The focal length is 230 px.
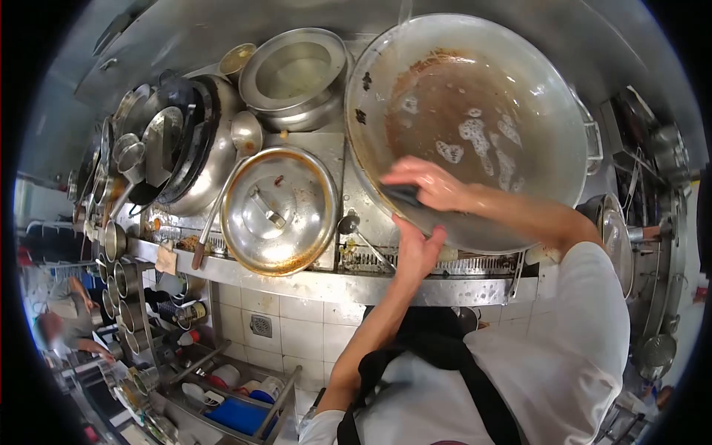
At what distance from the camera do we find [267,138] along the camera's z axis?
0.647 meters

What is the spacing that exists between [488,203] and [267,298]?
4.753ft

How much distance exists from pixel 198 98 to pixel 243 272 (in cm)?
59.2

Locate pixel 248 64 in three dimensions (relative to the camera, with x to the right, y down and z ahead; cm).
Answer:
(-36.7, -48.4, 52.6)

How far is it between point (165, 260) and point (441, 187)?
0.889 metres

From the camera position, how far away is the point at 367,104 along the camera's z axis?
43.1 centimetres

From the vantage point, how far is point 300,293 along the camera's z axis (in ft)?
1.945

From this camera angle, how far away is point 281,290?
1.937 ft

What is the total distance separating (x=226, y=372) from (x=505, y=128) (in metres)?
1.861

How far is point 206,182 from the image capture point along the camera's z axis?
23.58 inches

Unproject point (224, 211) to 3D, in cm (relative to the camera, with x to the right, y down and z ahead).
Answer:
(-42.8, -2.4, 59.7)

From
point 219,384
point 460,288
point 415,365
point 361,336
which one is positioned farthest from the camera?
point 219,384

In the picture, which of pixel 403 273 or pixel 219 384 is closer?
pixel 403 273

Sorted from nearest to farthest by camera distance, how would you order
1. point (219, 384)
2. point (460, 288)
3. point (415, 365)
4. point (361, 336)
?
point (415, 365) → point (361, 336) → point (460, 288) → point (219, 384)

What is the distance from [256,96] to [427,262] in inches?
24.59

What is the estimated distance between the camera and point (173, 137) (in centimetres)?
56.0

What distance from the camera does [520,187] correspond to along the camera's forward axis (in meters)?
0.465

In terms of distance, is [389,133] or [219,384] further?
[219,384]

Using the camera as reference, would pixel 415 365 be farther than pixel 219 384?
No

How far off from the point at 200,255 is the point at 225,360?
1.083 metres

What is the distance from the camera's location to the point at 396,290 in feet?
1.163

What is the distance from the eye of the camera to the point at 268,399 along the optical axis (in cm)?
95.1

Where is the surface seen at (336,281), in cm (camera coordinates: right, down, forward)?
(-7.9, 16.5, 59.6)
